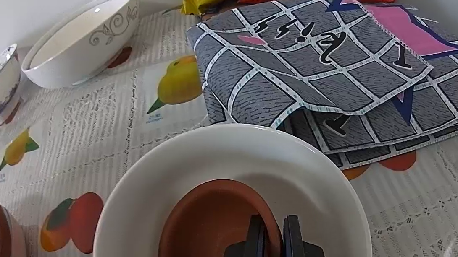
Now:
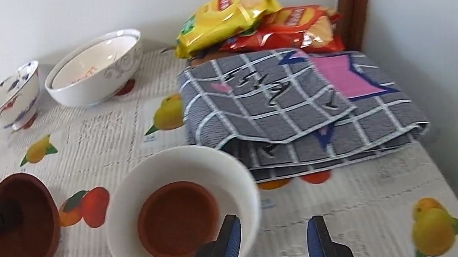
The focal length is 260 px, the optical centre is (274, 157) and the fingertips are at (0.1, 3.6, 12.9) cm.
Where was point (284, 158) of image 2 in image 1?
[361, 137]
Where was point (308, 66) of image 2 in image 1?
[364, 14]
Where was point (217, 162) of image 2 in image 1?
[273, 151]
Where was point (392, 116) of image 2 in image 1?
out of view
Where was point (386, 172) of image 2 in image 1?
out of view
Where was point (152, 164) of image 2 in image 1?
[166, 155]
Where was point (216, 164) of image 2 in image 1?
[271, 153]
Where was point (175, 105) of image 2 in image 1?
[187, 69]
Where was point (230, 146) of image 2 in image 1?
[284, 123]
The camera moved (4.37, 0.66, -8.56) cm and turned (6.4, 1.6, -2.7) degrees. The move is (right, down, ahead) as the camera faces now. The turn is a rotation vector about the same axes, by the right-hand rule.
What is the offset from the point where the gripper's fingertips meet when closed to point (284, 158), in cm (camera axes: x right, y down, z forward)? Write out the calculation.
Match in image 1: (361, 137)
Lens distortion: small
Without the rotation = (361, 137) rotated by (-6.4, -1.6, 2.7) degrees = (353, 170)
Parallax in x = 353 − 284 = 69 px
Pixels from centre = 353 − 274 = 79 px
Depth = (focal length × move right − pixels from centre × move ahead) ÷ parallax = (260 × 4.37 − 79 × (-8.56)) ÷ 69 = (1136.2 − (-676.24)) ÷ 69 = 1812.44 ÷ 69 = 26.3 cm
Right of the camera = (x − centre x) × depth ÷ focal length = (284 − 274) × 26.3 ÷ 260 = 1.0 cm
Down from the camera = (y − centre y) × depth ÷ focal length = (158 − 157) × 26.3 ÷ 260 = 0.1 cm
Offset = (right, down, depth) − fingertips = (1.0, 0.1, 26.3) − (0.1, 3.6, 12.9) = (0.9, -3.5, 13.4) cm
Would closing now pinch that exact spot? no
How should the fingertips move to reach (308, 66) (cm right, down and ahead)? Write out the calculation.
Match in image 1: (364, 14)
Lens distortion: too large to triangulate
Depth by eye ≈ 31.5 cm
Right of the camera ≈ 4.4 cm
Down from the camera ≈ -11.7 cm
Offset = (right, down, depth) − fingertips = (4.4, -11.7, 31.5) − (0.1, 3.6, 12.9) = (4.3, -15.3, 18.6) cm
Would closing now pinch that exact spot? no
